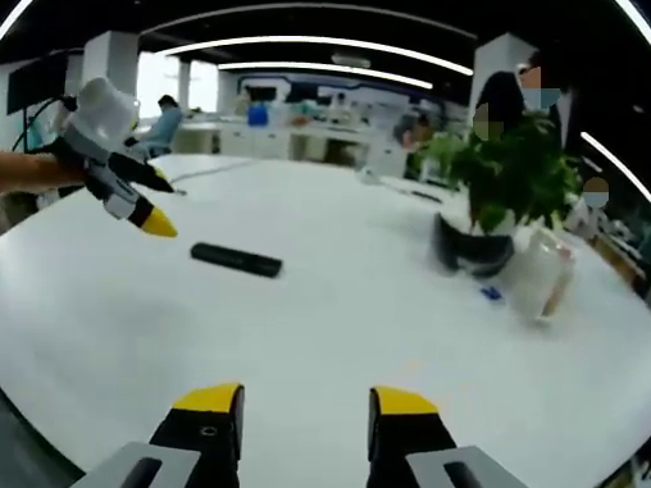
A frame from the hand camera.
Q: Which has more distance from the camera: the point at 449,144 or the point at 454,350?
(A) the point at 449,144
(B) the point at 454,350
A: (A) the point at 449,144
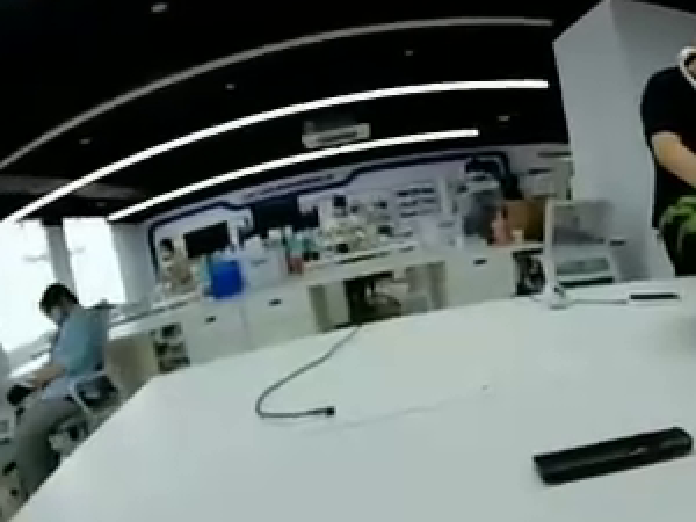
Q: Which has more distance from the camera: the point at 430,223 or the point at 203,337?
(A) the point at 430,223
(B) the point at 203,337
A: (A) the point at 430,223
